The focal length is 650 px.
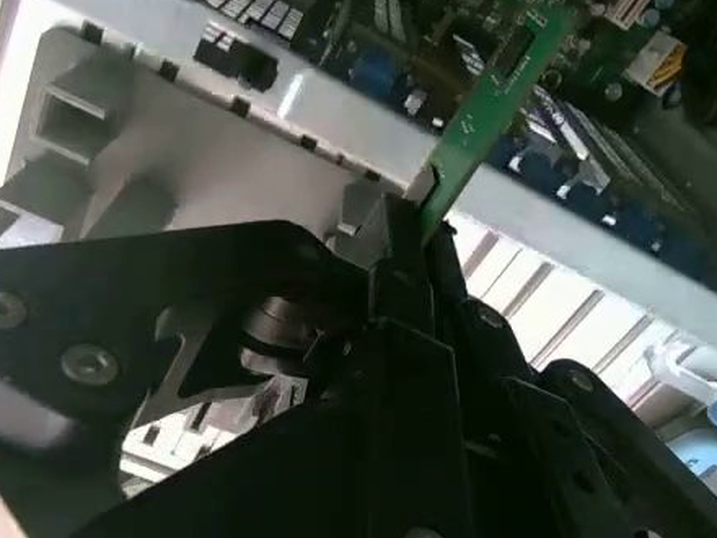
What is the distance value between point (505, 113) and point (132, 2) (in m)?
0.09

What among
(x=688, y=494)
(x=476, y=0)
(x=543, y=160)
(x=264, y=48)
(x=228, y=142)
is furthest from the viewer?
(x=228, y=142)

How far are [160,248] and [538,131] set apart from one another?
16.2 centimetres

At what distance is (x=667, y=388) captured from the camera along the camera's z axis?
1.404 ft

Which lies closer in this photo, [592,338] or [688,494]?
[688,494]

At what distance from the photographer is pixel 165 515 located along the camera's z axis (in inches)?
2.56

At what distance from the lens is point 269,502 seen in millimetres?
71

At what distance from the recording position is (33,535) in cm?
6.5

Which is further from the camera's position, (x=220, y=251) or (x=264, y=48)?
(x=264, y=48)

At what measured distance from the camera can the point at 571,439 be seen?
3.64 inches

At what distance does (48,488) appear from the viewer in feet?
0.23

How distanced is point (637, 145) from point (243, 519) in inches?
11.43

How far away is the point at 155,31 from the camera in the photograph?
15.6 centimetres

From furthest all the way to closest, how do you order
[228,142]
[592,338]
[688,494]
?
[592,338] > [228,142] > [688,494]

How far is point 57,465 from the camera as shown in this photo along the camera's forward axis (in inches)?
2.81

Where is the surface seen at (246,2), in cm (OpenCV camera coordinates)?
(-4.0, -9.5, 23.1)

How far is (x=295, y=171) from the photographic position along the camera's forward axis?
0.35m

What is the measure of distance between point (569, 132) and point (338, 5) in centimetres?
10.9

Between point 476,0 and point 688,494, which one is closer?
point 688,494

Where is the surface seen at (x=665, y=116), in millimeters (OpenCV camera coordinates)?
(142, -71, 296)

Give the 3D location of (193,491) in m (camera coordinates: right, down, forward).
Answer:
(-0.018, 0.024, 0.069)

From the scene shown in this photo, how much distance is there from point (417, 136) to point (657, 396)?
34.5 centimetres

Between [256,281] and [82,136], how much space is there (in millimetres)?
250
